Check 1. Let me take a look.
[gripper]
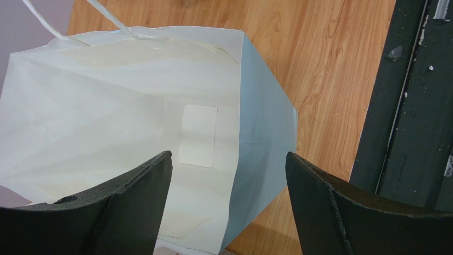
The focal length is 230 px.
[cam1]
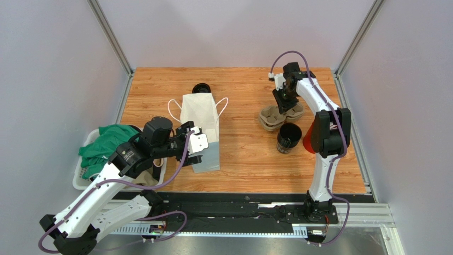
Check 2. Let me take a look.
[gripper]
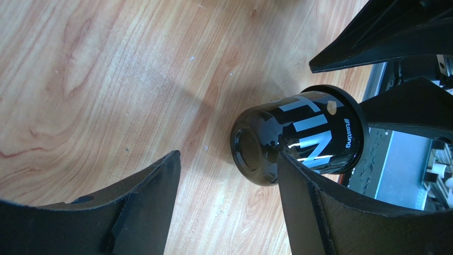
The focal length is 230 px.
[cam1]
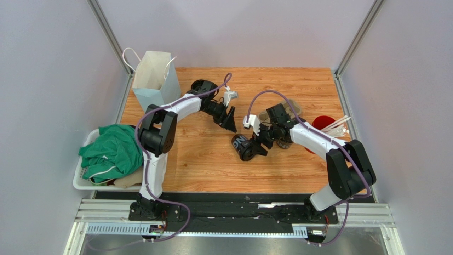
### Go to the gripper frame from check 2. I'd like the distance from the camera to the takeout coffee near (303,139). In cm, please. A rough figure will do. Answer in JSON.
{"value_cm": 17}

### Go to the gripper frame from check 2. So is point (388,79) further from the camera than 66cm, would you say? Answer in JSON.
{"value": false}

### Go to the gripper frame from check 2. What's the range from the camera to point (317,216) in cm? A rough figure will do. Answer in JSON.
{"value_cm": 8}

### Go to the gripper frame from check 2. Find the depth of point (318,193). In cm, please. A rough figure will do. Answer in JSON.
{"value_cm": 8}

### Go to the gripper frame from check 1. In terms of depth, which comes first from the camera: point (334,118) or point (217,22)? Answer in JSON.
{"value": "point (334,118)"}

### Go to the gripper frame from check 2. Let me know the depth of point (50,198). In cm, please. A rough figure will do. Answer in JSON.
{"value_cm": 13}

